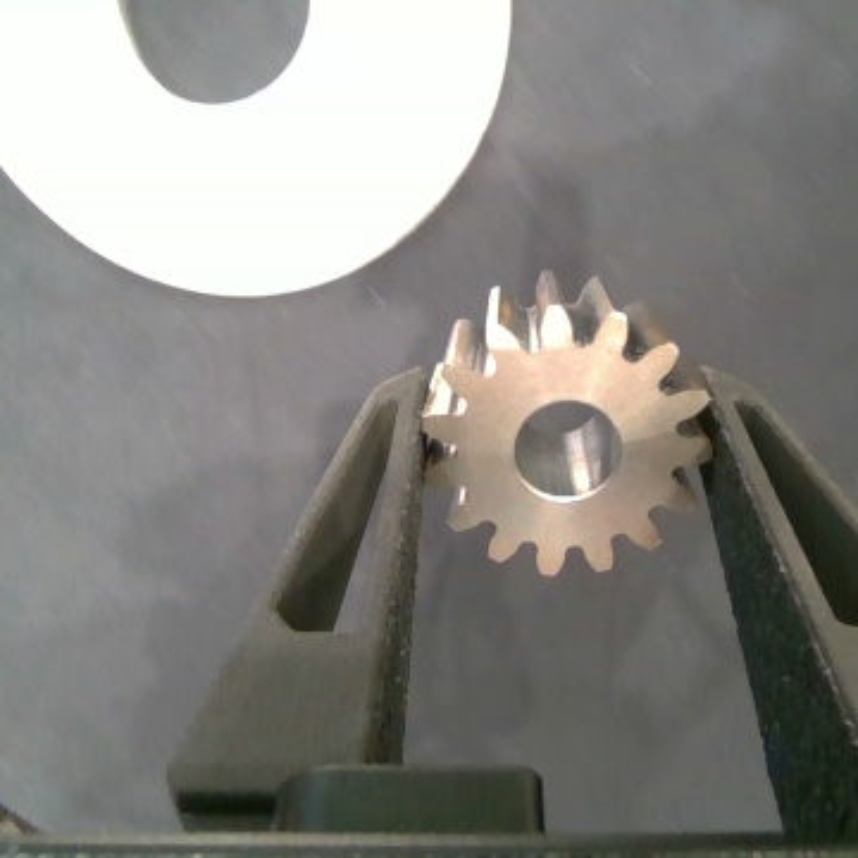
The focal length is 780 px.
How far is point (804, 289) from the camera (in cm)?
20.3
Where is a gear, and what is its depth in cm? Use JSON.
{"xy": [575, 449], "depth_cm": 12.0}
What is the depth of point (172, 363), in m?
0.215
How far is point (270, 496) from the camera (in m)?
0.226
